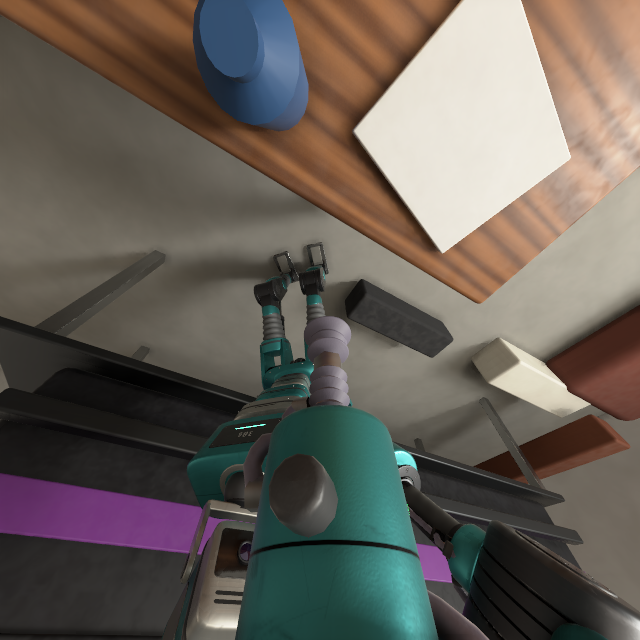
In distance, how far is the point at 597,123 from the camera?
357mm

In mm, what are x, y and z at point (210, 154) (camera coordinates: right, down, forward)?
(-506, -764, 1093)

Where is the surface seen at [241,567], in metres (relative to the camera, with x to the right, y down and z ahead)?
(-0.097, 0.305, 0.292)

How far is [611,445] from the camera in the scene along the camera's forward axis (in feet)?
5.140

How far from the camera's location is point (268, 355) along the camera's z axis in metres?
0.944

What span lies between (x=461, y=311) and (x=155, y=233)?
1.938 m

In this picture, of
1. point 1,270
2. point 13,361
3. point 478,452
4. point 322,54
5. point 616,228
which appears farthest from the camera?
point 478,452

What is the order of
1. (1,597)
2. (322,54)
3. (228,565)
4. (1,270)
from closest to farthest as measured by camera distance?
(228,565), (322,54), (1,597), (1,270)

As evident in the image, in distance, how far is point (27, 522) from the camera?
21.08 inches

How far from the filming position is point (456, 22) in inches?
11.41

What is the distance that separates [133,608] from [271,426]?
53.9 centimetres

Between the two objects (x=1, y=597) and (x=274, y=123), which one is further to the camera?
(x=1, y=597)

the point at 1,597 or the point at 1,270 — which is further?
the point at 1,270

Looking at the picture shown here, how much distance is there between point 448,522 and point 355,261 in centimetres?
127.7

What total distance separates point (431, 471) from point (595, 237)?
1562 millimetres

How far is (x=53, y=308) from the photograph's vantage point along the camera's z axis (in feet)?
5.321

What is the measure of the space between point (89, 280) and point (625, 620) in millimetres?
2162

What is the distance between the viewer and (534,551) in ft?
0.564

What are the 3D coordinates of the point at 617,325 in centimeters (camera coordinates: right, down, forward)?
(196.8, 3.6, 156.6)

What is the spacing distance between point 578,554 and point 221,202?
13.061 feet

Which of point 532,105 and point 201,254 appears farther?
point 201,254

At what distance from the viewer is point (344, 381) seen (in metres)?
0.094

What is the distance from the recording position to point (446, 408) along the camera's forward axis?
89.69 inches
